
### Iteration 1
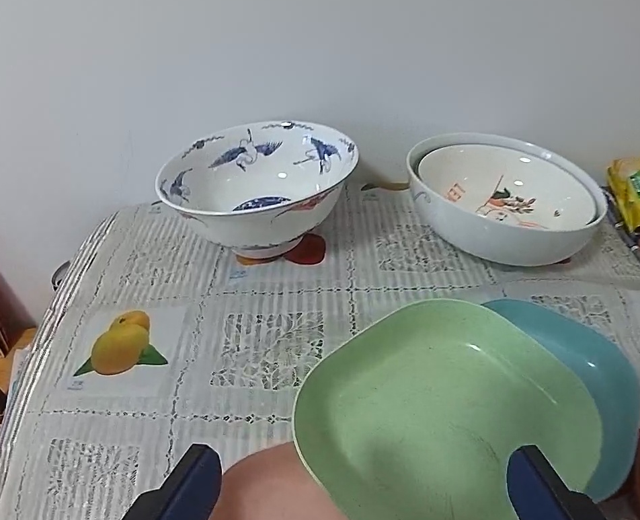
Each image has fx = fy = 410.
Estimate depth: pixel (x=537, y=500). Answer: 0.073 metres
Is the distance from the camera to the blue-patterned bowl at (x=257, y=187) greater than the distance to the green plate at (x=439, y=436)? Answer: Yep
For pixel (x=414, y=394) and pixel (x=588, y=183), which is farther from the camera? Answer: Pixel (x=588, y=183)
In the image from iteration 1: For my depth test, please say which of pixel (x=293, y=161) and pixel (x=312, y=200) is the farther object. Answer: Pixel (x=293, y=161)

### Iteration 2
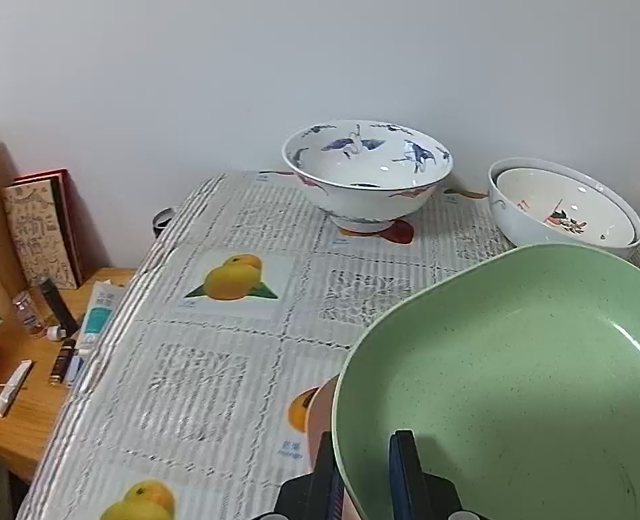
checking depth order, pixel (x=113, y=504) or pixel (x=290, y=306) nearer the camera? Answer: Pixel (x=113, y=504)
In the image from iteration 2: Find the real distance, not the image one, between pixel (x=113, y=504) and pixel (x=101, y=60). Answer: 0.565 metres
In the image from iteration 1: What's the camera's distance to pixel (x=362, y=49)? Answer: 0.387 metres
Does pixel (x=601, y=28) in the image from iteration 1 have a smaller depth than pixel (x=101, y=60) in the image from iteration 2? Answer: Yep
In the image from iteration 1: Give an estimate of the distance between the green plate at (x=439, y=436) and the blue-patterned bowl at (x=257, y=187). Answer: 0.316 metres
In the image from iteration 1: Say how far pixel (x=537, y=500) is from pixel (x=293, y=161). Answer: 0.396 metres
